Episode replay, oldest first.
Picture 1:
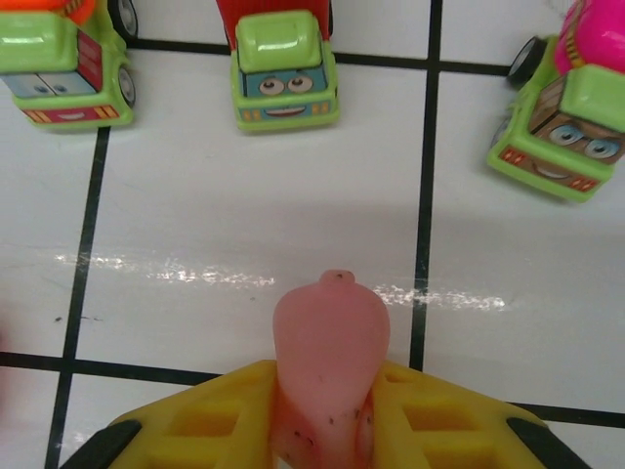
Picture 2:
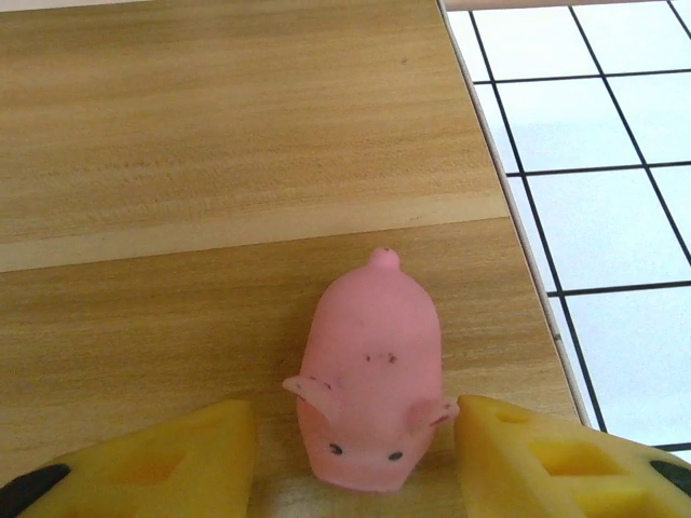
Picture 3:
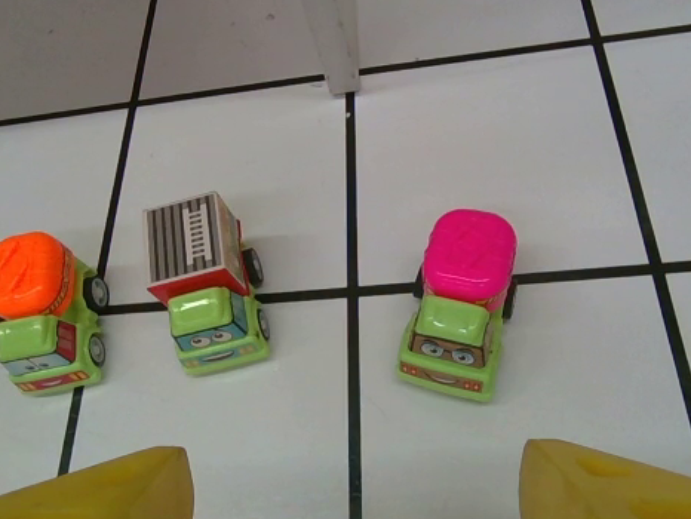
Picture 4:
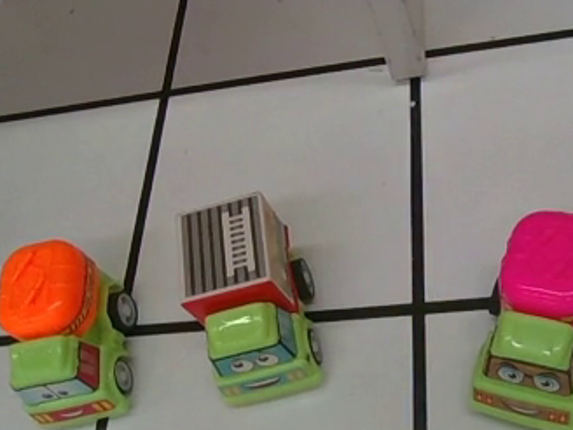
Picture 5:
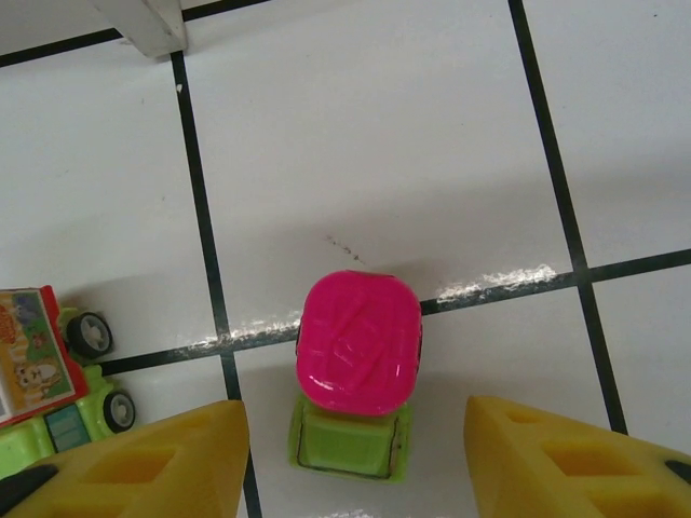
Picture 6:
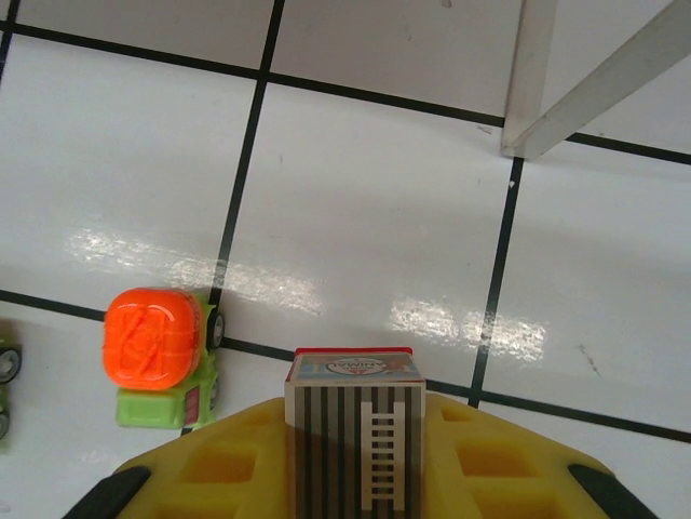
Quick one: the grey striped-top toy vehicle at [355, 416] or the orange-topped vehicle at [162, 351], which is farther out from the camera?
Of the two, the orange-topped vehicle at [162, 351] and the grey striped-top toy vehicle at [355, 416], the farther is the orange-topped vehicle.
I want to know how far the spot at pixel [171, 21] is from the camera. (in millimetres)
Relative to the camera, the spot at pixel [171, 21] sits at a depth of 162 millimetres.
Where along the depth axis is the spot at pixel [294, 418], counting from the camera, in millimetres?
The estimated depth of the spot at pixel [294, 418] from the camera is 78 millimetres.
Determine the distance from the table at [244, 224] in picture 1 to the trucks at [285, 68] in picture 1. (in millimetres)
A straight line from the table at [244, 224] in picture 1 to the trucks at [285, 68] in picture 1 would be 45 millimetres long.
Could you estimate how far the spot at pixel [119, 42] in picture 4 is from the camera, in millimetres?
The scene depth at the spot at pixel [119, 42] in picture 4 is 311 millimetres.
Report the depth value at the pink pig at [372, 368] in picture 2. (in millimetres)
The camera is separated from the pink pig at [372, 368] in picture 2 by 81 millimetres.
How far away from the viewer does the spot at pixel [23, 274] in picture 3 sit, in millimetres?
The range from the camera to the spot at pixel [23, 274] in picture 3 is 190 millimetres.
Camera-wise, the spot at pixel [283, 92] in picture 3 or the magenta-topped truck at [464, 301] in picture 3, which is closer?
Between the spot at pixel [283, 92] in picture 3 and the magenta-topped truck at [464, 301] in picture 3, the one more in the foreground is the magenta-topped truck at [464, 301] in picture 3.
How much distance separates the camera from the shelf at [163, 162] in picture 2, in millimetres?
The z-distance from the camera to the shelf at [163, 162] in picture 2 is 135 millimetres.
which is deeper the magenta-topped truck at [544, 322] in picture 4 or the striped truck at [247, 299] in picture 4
Ranking the magenta-topped truck at [544, 322] in picture 4 and the striped truck at [247, 299] in picture 4 by depth, the farther comes out as the striped truck.
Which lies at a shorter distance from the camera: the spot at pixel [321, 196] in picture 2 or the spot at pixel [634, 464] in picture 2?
Of the spot at pixel [321, 196] in picture 2 and the spot at pixel [634, 464] in picture 2, nearest the camera position is the spot at pixel [634, 464] in picture 2.
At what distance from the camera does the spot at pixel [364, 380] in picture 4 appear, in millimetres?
The camera's distance to the spot at pixel [364, 380] in picture 4 comes out to 197 millimetres.
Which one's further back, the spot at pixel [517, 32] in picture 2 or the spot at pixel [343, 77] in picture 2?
Of the spot at pixel [517, 32] in picture 2 and the spot at pixel [343, 77] in picture 2, the one with the larger depth is the spot at pixel [517, 32] in picture 2.
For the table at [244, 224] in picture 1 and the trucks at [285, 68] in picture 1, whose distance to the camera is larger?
When the table at [244, 224] in picture 1 and the trucks at [285, 68] in picture 1 are compared by camera distance, the farther is the table.
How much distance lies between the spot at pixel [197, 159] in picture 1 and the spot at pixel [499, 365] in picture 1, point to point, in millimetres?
The spot at pixel [499, 365] in picture 1 lies at a distance from the spot at pixel [197, 159] in picture 1 of about 107 millimetres.
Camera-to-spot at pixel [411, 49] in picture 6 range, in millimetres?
The spot at pixel [411, 49] in picture 6 sits 160 millimetres from the camera.
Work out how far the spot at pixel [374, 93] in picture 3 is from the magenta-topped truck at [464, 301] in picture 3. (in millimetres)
Straight-line distance, the spot at pixel [374, 93] in picture 3 to the magenta-topped truck at [464, 301] in picture 3: 112 millimetres.
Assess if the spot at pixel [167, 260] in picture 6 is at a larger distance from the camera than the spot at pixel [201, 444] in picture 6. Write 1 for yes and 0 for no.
1
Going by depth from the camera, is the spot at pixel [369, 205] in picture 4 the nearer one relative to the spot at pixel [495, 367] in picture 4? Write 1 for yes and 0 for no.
0
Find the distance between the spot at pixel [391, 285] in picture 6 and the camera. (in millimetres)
The camera is separated from the spot at pixel [391, 285] in picture 6 by 156 millimetres.
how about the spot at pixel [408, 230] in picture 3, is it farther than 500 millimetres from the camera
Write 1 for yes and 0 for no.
0
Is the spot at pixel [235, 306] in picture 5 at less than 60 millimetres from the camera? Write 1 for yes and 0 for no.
0
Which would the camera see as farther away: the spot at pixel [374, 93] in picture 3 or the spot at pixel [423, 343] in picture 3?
Measured from the camera, the farther of the spot at pixel [374, 93] in picture 3 and the spot at pixel [423, 343] in picture 3 is the spot at pixel [374, 93] in picture 3.
